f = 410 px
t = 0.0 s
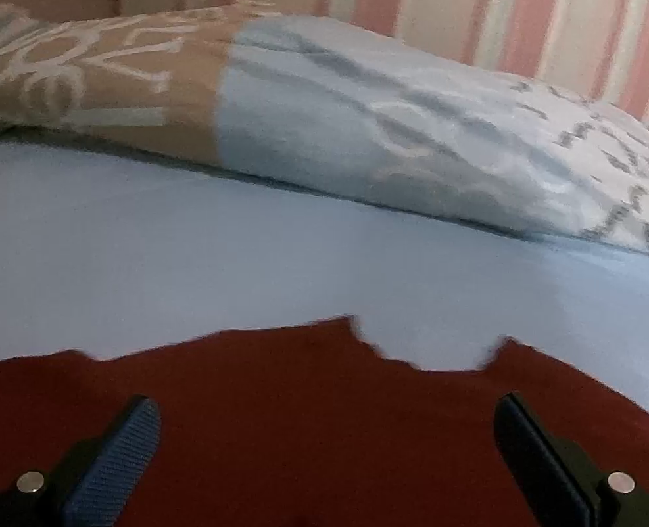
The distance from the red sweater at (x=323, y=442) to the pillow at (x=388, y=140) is 35.3 centimetres.
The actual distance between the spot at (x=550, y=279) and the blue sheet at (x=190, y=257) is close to 39.7 centimetres.
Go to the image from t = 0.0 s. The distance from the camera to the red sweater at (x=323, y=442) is 22.8 centimetres.
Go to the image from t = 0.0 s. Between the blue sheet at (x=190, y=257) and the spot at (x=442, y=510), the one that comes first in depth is the spot at (x=442, y=510).
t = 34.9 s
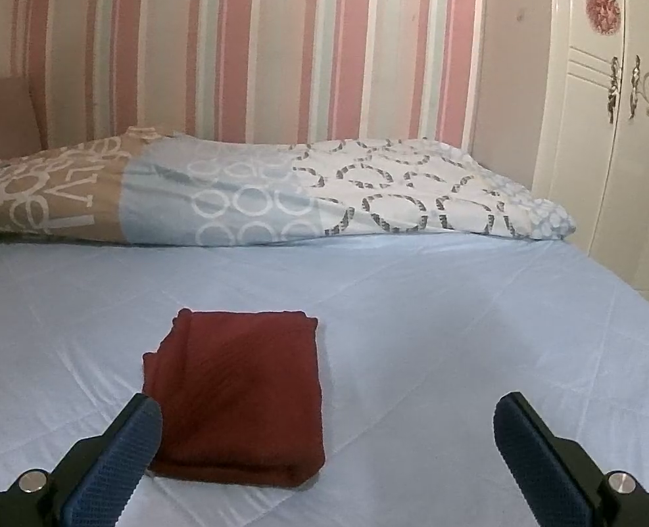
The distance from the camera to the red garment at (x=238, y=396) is 41.5 centimetres.
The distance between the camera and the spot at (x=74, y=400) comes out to 44.1 centimetres.
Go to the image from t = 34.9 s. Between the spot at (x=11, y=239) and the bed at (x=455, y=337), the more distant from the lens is the spot at (x=11, y=239).
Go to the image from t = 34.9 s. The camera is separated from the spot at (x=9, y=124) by 135.3 centimetres.
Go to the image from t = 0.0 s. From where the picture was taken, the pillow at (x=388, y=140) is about 46.1 centimetres away.
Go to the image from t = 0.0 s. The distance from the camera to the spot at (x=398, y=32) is 119.3 centimetres.
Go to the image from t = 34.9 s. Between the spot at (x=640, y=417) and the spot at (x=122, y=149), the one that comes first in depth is the spot at (x=640, y=417).
